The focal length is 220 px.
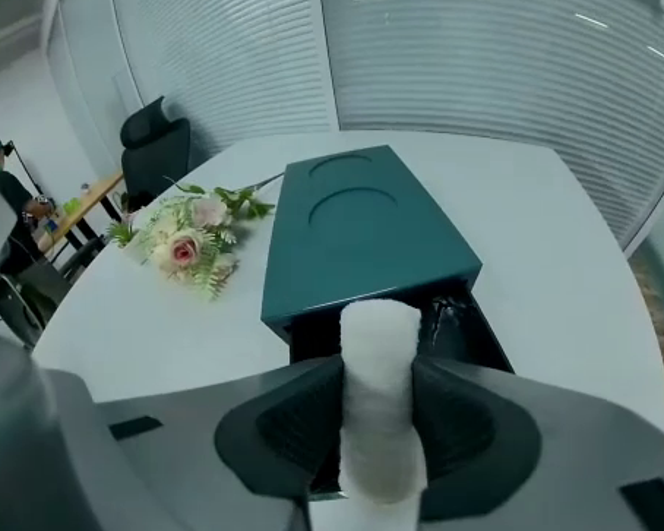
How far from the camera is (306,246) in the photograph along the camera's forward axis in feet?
0.586

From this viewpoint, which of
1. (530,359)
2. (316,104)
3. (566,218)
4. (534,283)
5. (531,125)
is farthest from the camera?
(316,104)

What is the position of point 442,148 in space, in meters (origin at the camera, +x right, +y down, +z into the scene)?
(0.238, -0.262, 0.408)

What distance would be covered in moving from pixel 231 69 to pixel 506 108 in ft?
2.853

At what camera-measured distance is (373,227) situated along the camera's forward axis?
17.7 cm

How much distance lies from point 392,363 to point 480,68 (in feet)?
2.109

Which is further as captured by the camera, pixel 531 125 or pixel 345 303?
pixel 531 125

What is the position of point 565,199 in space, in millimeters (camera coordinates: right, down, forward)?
(382, -105, 230)

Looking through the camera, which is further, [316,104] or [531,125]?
[316,104]

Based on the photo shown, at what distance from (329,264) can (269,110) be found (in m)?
0.755

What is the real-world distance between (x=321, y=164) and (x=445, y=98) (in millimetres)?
440

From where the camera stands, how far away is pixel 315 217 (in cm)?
20.3

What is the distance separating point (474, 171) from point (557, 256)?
0.733 feet

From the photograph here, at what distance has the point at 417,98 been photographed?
457 mm

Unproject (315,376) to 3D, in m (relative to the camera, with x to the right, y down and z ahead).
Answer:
(-0.008, 0.045, 0.086)

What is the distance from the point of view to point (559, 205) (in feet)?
0.740

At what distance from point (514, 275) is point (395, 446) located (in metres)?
0.201

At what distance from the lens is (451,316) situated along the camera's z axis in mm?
144

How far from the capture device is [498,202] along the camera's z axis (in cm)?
26.0

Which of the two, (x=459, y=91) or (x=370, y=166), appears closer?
(x=370, y=166)

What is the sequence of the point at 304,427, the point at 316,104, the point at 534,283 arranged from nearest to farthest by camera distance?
the point at 304,427, the point at 534,283, the point at 316,104

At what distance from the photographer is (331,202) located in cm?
21.3

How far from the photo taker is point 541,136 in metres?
0.357
